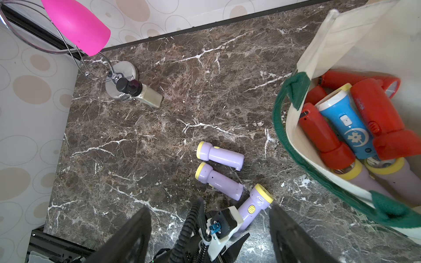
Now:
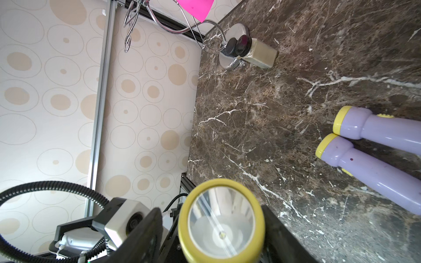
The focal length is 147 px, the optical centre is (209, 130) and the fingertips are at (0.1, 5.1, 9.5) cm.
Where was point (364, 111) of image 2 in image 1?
[208, 144]
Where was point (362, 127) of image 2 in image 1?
[208, 153]
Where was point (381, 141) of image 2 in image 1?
[216, 160]
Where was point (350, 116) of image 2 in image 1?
[203, 147]
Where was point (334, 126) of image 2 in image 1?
[197, 153]
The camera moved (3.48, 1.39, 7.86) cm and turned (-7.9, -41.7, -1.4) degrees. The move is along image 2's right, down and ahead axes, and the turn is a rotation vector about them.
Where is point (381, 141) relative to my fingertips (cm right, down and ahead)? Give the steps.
Match in image 1: (216, 160)
Lens distortion: small
With the camera's turn undone = (216, 160) rotated by (7.9, 41.7, 1.4) degrees = (350, 148)
Disparity in x = 350 − 381 = -31 px
Pixels from centre = 350 − 209 = 141 px
Depth = (focal length × move right − pixels from centre × move ahead) / disparity = (147 × 3.48 − 141 × 7.86) / (-31) = (511.56 − 1108.26) / (-31) = -596.7 / (-31) = 19.2 cm
Right of the camera = (x − centre x) × depth / focal length = (381 − 209) × 19.2 / 147 = 22.5 cm
Down from the camera = (y − centre y) × depth / focal length = (141 − 130) × 19.2 / 147 = 1.4 cm
From the fingertips = (right, down, depth) − fingertips = (22.5, 1.4, 19.2) − (0.1, 5.1, 9.5) = (22.4, -3.7, 9.7) cm
Is that point where the fingertips would close? no
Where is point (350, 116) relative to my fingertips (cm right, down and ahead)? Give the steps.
Match in image 1: (203, 147)
Lens distortion: small, but non-square pixels can throw off triangulation
Depth ≈ 21.8 cm
Right of the camera ≈ 20.9 cm
Down from the camera ≈ -1.9 cm
From the fingertips = (right, down, depth) − fingertips = (20.9, -1.9, 21.8) − (0.1, 5.1, 9.5) = (20.8, -7.0, 12.3) cm
Is that point where the fingertips would close? no
